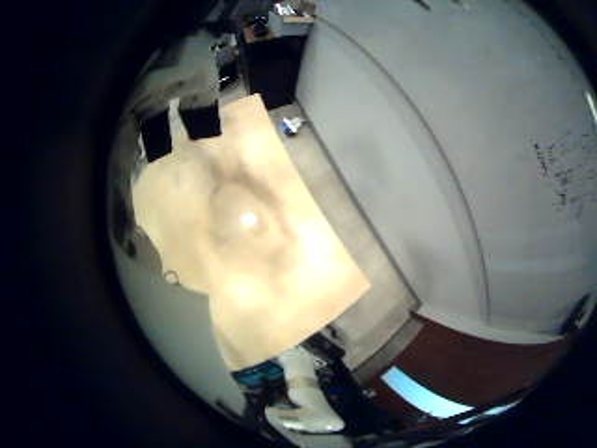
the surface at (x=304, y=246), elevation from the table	0.0 cm
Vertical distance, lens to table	38.8 cm
